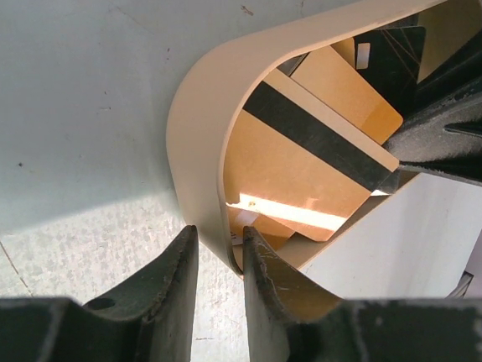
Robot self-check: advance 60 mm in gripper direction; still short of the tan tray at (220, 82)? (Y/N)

N

